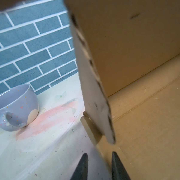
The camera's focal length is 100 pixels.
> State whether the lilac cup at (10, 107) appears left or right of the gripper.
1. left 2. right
1
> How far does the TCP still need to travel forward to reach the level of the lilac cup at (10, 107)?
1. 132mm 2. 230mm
1
